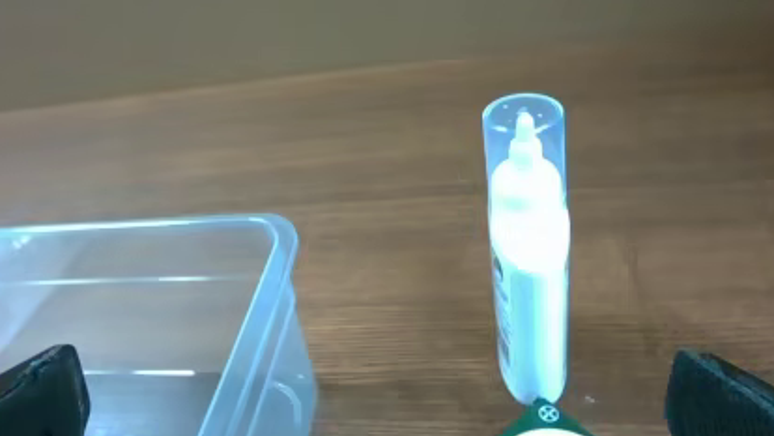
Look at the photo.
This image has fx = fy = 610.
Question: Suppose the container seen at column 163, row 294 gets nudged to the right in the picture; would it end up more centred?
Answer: Yes

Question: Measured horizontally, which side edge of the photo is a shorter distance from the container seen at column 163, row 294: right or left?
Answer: Left

